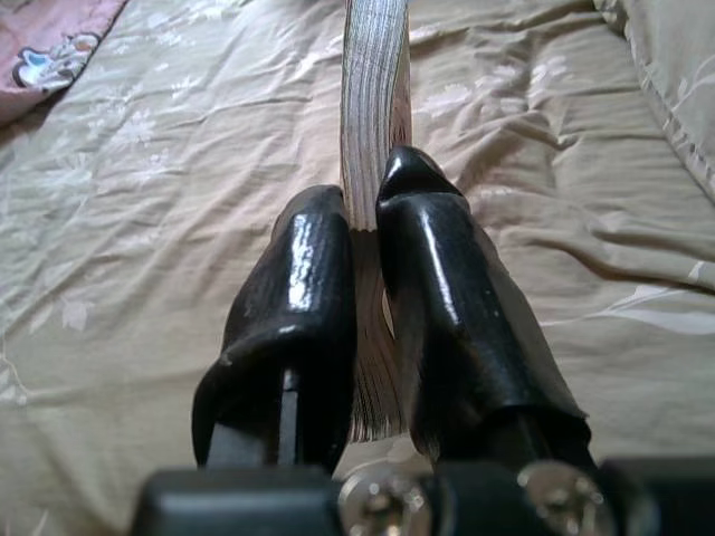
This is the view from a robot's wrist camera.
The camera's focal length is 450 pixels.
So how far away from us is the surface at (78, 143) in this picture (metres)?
I'd say 0.644 m.
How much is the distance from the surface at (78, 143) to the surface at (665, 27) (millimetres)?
Around 738 mm.
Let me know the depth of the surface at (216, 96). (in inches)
Roughly 25.3 in.
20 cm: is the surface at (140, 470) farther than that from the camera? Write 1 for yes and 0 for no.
1
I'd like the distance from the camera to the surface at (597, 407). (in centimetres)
30.0 cm, roughly.
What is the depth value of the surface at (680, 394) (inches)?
Roughly 11.5 in.
